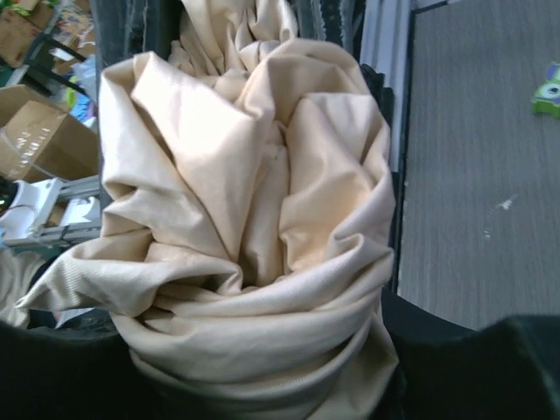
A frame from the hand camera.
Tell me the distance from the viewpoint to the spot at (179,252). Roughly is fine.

6 centimetres

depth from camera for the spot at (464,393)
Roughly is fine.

3 centimetres

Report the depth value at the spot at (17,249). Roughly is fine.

89 centimetres

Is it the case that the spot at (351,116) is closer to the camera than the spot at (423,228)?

Yep

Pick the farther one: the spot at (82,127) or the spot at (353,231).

The spot at (82,127)

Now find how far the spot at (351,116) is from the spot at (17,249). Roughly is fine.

105 centimetres

